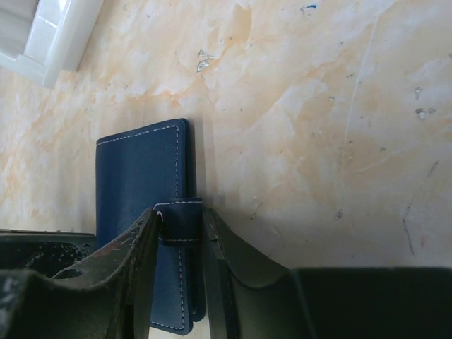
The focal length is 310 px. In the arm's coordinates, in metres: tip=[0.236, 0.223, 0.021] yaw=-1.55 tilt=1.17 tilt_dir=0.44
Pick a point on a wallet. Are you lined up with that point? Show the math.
Wallet: at (145, 155)
Spot straight below the gripper: (182, 213)
Gap right in the picture ≈ -0.026 m
Gap up in the picture ≈ 0.032 m
Picture right, in the arm's axes = (cos(yaw), sin(yaw)) = (cos(-1.55), sin(-1.55)) = (0.021, -1.000)
Picture up, in the arm's axes = (-sin(yaw), cos(yaw)) = (1.000, 0.021)
Move = gap right * picture right + gap up * picture up = -0.026 * (0.021, -1.000) + 0.032 * (1.000, 0.021) = (0.031, 0.027) m
Target = tip + move = (0.236, 0.223) + (0.031, 0.027) = (0.267, 0.250) m
Distance to move = sqrt(0.031^2 + 0.027^2) = 0.041 m
Lined up (within 0.02 m)? 0.041 >= 0.02, so no
